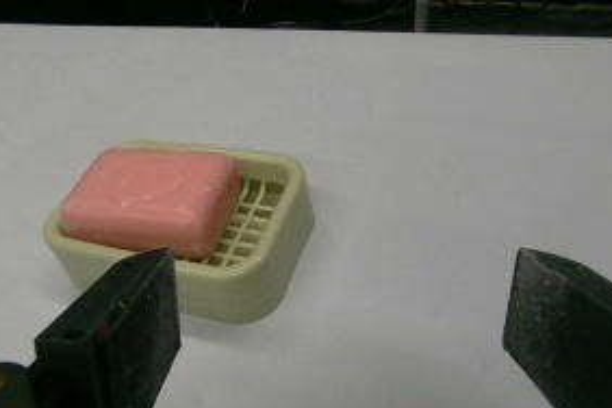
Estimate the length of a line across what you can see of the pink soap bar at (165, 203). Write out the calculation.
True size ≈ 7.9 cm
Endpoints: (66, 199), (233, 206)
Size in pixels = √((233 − 66)² + (206 − 199)²) = 167 px
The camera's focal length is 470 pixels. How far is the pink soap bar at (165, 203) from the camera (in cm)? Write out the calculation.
Distance = focal length × true size ÷ size in pixels = 470 × 7.9 ÷ 167 = 22.2 cm
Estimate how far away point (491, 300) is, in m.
0.21
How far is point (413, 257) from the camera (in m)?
0.23
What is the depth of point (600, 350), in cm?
7.4
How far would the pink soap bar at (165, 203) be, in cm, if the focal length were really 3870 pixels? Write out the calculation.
Distance = focal length × true size ÷ size in pixels = 3870 × 7.9 ÷ 167 = 183.1 cm
